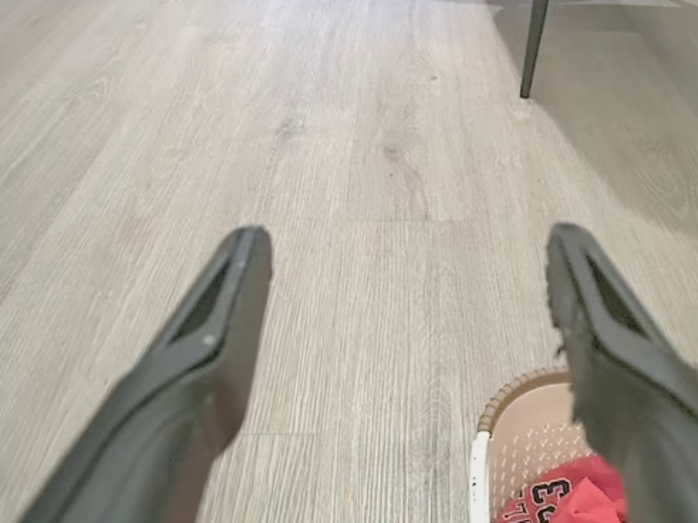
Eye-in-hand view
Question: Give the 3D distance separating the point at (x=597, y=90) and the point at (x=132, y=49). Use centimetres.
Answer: 85.2 centimetres

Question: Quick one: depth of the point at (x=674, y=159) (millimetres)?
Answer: 946 millimetres

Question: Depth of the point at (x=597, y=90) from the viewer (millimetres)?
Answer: 1102 millimetres

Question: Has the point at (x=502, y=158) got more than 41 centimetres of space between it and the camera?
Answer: Yep

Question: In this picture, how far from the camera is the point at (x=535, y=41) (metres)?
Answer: 1.051 metres

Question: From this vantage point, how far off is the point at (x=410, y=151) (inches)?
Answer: 39.4 inches

